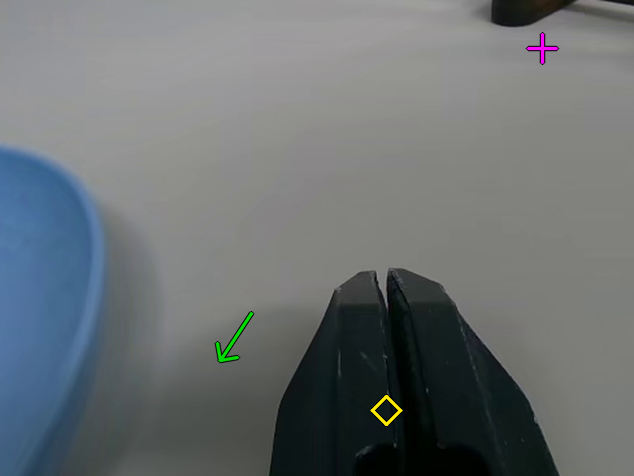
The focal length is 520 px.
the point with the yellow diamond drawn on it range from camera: 6.2 centimeters
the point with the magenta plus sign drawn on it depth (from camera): 21.7 centimeters
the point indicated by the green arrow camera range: 11.8 centimeters
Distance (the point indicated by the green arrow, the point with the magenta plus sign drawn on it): 19.1 centimeters
